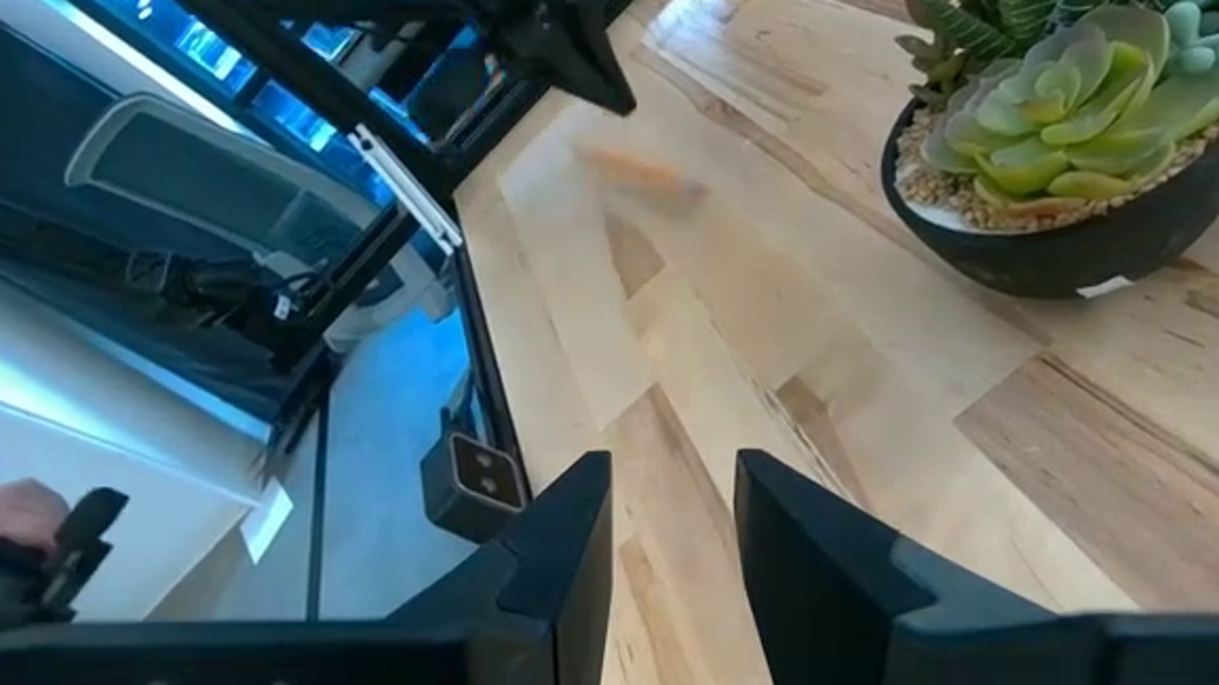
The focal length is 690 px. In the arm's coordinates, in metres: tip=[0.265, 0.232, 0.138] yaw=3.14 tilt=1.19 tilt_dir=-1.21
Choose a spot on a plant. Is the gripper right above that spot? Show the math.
Plant: pixel (1063, 125)
Where the gripper would land: (1002, 676)
Gap right in the image ≈ 0.079 m
Gap up in the image ≈ 0.107 m
Image right, in the arm's axes = (cos(yaw), sin(yaw)) = (cos(3.14), sin(3.14)) = (-1.000, 0.002)
Image up, in the arm's axes = (-sin(yaw), cos(yaw)) = (-0.002, -1.000)
Move = gap right × image right + gap up × image up = 0.079 × (-1.000, 0.002) + 0.107 × (-0.002, -1.000) = (-0.079, -0.107) m
Goal = tip + move = (0.265, 0.232) + (-0.079, -0.107) = (0.186, 0.125) m
Distance to move = √((-0.079)² + (-0.107)²) = 0.133 m
Lined up (within 0.02 m)? 0.133 ≥ 0.02, so no
